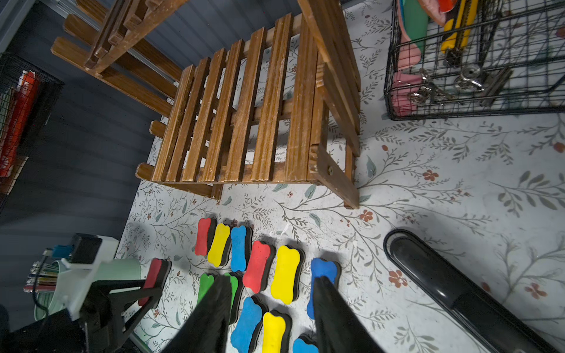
Which way is the red eraser from the fingertips, left or right, and how far? (in inches) Positive means right.
-8.0

wrist camera vertical offset from the gripper's centerline to the black stapler
(in inches) Count down as positive.
3.0

Is the gripper currently to the right of the black stapler, so that it must move left? Write 1 for yes and 0 for no.
0

how much further forward from the jaw tips to the black stapler
(in inches)
2.0

